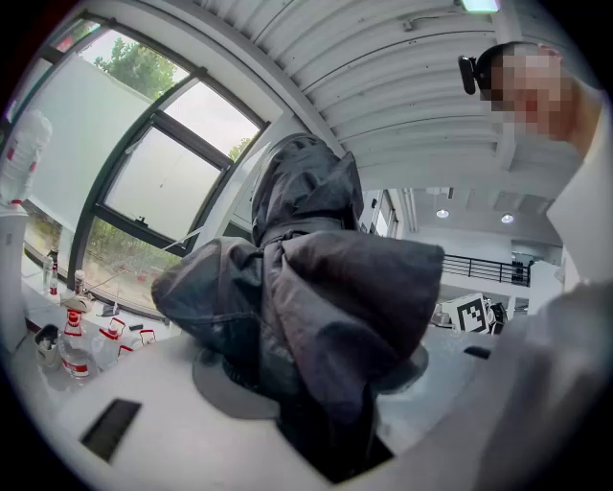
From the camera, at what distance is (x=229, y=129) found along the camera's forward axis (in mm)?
1051

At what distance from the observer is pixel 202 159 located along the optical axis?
3.098 feet

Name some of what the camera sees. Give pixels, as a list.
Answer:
- umbrella (317,298)

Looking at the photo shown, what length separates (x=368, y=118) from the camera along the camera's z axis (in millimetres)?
1165

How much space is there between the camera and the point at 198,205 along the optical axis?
1.00 metres

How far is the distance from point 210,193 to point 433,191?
5989 millimetres

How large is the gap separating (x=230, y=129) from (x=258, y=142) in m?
0.36

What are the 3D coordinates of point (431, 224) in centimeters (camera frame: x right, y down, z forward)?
(487.3, -74.4, 472.0)

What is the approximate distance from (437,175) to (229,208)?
198.1cm

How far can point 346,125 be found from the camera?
52.55 inches

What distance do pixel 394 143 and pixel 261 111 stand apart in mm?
1472

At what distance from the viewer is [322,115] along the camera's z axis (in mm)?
1311

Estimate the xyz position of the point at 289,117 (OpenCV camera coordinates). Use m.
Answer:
(-0.188, -1.242, 1.151)

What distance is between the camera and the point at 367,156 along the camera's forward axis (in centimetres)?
164.7

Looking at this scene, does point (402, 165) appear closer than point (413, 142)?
No

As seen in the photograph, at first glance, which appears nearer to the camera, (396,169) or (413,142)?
(413,142)

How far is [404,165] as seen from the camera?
4.741 ft

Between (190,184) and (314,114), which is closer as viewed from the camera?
(190,184)
